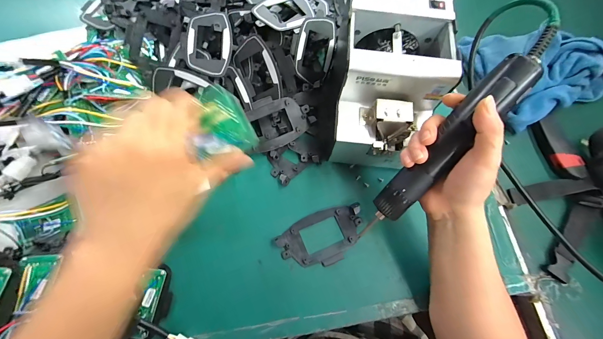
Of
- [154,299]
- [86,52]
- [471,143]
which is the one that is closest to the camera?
[471,143]

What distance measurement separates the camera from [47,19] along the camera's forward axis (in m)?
0.672

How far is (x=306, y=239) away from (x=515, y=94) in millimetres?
275

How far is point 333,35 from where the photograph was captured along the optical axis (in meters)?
0.417

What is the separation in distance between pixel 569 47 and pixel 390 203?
43.1 centimetres

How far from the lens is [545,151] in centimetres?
42.3

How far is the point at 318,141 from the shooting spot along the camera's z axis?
406 millimetres

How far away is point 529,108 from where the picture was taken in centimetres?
40.8

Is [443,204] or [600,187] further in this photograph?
[600,187]

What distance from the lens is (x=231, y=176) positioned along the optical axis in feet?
1.266

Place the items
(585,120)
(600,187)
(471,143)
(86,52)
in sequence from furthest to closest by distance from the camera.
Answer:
1. (585,120)
2. (600,187)
3. (86,52)
4. (471,143)

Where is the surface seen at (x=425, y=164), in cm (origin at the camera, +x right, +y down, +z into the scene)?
(12.5, -0.5, 27.4)

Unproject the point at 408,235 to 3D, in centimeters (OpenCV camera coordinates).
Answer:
(14.6, 9.1, 37.2)

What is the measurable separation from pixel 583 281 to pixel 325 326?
347 mm

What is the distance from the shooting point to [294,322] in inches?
13.02

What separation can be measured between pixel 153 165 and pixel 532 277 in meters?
0.475

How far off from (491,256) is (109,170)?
14.37 inches

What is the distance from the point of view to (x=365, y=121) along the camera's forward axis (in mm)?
334

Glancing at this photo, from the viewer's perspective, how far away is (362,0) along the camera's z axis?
31.9 cm

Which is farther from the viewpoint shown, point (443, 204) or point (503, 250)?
point (503, 250)

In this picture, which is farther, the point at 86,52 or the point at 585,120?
the point at 585,120

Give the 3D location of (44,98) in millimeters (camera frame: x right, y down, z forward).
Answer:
(-345, -96, 365)

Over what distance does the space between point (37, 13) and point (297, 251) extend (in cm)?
85.0
